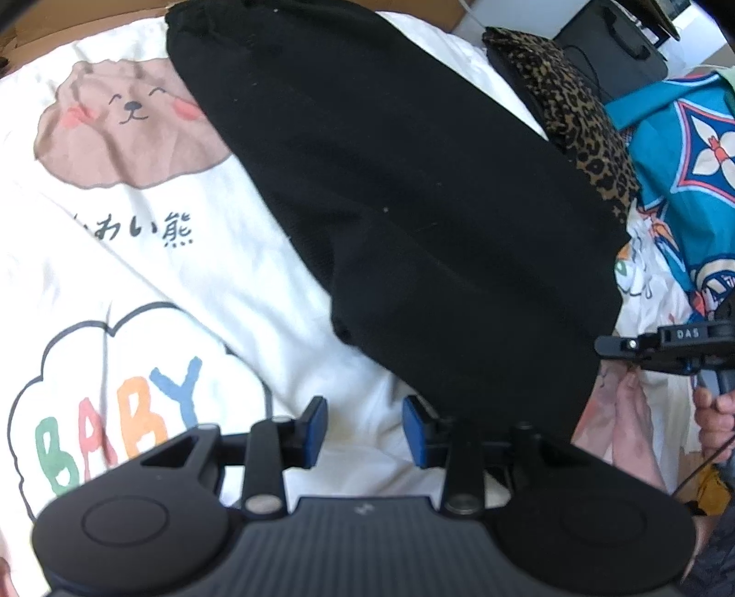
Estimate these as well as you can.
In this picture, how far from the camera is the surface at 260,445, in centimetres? 8.9 centimetres.
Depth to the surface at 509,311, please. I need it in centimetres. 23.2 centimetres.
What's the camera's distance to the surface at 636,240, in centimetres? 36.5 centimetres.
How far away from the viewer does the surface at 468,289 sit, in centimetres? 22.2 centimetres.
